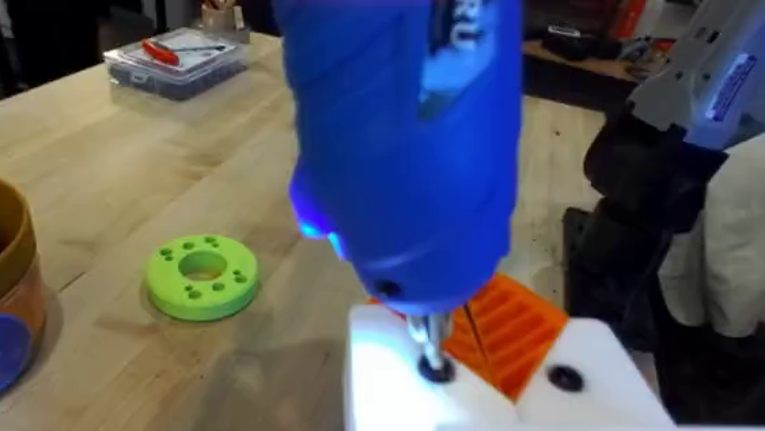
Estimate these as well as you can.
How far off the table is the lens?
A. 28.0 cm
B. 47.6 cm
A
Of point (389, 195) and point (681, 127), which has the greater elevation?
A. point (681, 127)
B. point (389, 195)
B
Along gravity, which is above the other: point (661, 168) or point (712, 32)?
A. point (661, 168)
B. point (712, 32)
B
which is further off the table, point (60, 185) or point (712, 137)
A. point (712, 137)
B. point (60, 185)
A
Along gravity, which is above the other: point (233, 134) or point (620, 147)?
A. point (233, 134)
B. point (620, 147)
B
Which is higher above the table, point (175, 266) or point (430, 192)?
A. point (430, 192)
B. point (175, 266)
A
